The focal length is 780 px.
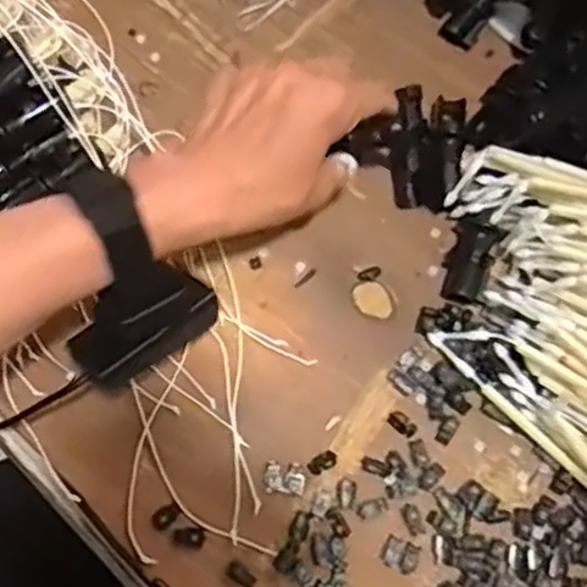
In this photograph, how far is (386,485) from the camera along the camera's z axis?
1.364 ft

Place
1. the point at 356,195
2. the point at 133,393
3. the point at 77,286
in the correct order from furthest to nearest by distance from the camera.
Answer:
the point at 356,195 → the point at 133,393 → the point at 77,286

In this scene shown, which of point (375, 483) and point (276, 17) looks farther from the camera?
point (276, 17)

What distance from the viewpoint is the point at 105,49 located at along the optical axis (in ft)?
1.529

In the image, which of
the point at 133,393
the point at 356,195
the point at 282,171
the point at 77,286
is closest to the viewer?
the point at 77,286

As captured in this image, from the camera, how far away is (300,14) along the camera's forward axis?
1.563 feet

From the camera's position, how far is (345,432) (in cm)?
42.1

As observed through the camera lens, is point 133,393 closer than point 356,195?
Yes

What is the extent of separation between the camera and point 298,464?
412mm

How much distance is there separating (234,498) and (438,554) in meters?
0.107

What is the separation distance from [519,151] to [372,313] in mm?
116

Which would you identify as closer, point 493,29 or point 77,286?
point 77,286

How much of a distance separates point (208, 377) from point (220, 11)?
8.80 inches

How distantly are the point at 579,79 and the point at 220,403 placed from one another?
248 millimetres

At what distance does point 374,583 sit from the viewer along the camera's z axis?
0.403 meters

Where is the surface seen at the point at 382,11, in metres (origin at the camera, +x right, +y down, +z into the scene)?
(0.054, -0.173, 0.482)

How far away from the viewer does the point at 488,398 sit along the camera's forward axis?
0.430m

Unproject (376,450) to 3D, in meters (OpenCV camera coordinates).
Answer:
(0.043, 0.083, 0.420)

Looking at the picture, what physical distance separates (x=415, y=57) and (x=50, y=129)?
22.5 cm

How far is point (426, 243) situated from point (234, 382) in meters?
0.135

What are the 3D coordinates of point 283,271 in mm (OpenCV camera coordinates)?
(-6, -12, 436)

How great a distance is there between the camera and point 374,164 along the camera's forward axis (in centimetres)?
46.1

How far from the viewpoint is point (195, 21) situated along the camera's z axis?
466 mm
